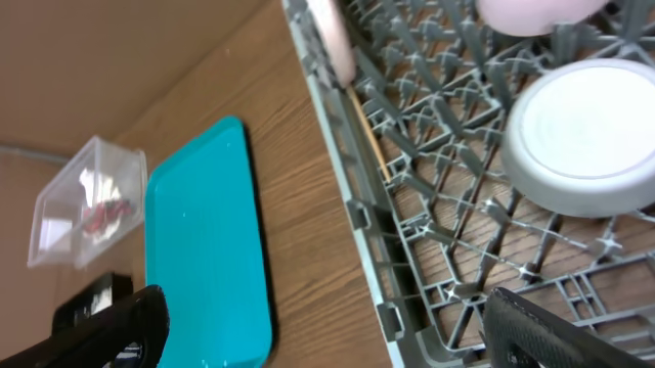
Could you tell me the side and height adjustment to line the gripper up with the white bowl at [578, 144] in centimeters? Answer: 17.3 centimetres to the right, then 0.1 centimetres up
Is the thin wooden stick less than 15 centimetres from where the fingers end? Return a boolean. Answer: false
how far do I still have to push forward to be even with the white bowl at [578, 144]
[centimeters] Answer: 14.5 centimetres
